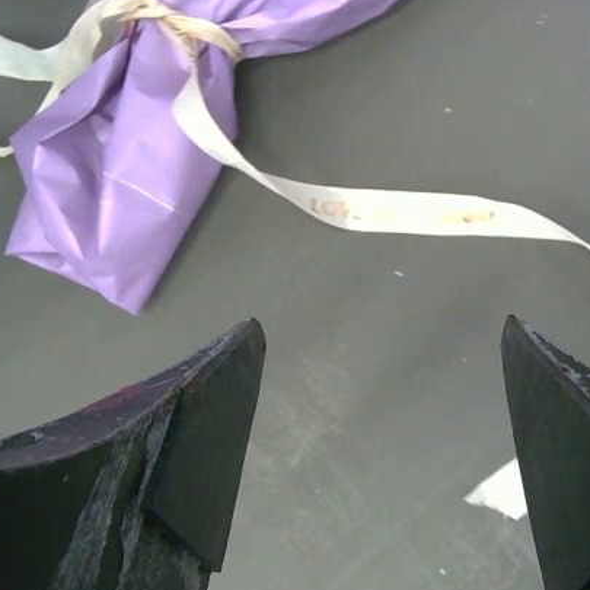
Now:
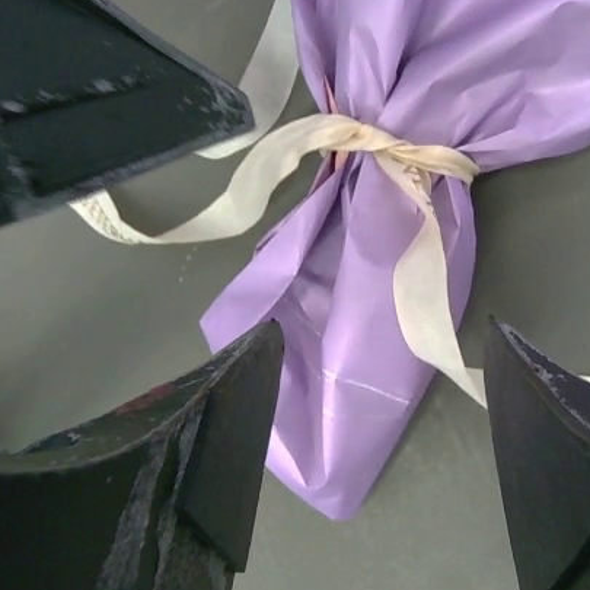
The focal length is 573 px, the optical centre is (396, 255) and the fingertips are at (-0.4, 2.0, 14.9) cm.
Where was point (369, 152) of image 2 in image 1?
[151, 19]
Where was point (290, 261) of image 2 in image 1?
[89, 98]
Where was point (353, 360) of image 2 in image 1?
[128, 166]
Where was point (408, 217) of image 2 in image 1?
[180, 69]
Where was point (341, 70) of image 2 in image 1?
out of view
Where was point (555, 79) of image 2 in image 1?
out of view
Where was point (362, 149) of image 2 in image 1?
[146, 16]
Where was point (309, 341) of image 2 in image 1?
[99, 159]
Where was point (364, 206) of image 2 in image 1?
[145, 57]
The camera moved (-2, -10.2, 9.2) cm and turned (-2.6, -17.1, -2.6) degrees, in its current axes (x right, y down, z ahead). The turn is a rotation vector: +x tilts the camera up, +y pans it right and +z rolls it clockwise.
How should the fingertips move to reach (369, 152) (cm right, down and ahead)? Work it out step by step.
Match in image 1: (151, 19)
Lens distortion: small
Corrected for the turn = (151, 19) rotated by (2.6, 17.1, 2.6) degrees = (343, 0)
Parallax in y = 0 - 152 = -152 px
Pixels from centre = 0 - 255 = -255 px
Depth = (focal length * move down - pixels from centre * move ahead) / parallax = (573 * (-10.2) - (-255) * 9.2) / (-152) = (-5844.6 - (-2346)) / (-152) = -3498.6 / (-152) = 23.0 cm
Right of the camera = (x - centre x) * depth / focal length = (369 - 396) * 23.0 / 573 = -1.1 cm
Down from the camera = (y - centre y) * depth / focal length = (152 - 255) * 23.0 / 573 = -4.1 cm
From the fingertips = (right, down, depth) - fingertips = (-1.1, -4.1, 23.0) - (-0.4, 2.0, 14.9) = (-0.7, -6.1, 8.1) cm
Would the fingertips close on that exact spot? no
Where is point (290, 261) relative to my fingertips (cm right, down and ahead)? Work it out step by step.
Match in image 1: (89, 98)
Lens distortion: small
Corrected for the turn = (89, 98) rotated by (2.6, 17.1, 2.6) degrees = (288, 78)
Parallax in y = 78 - 261 = -183 px
Pixels from centre = 78 - 255 = -177 px
Depth = (focal length * move down - pixels from centre * move ahead) / parallax = (573 * (-10.2) - (-177) * 9.2) / (-183) = (-5844.6 - (-1628.4)) / (-183) = -4216.2 / (-183) = 23.0 cm
Right of the camera = (x - centre x) * depth / focal length = (290 - 396) * 23.0 / 573 = -4.3 cm
Down from the camera = (y - centre y) * depth / focal length = (261 - 255) * 23.0 / 573 = 0.2 cm
From the fingertips = (right, down, depth) - fingertips = (-4.3, 0.2, 23.0) - (-0.4, 2.0, 14.9) = (-3.9, -1.8, 8.1) cm
Would the fingertips close on that exact spot? no
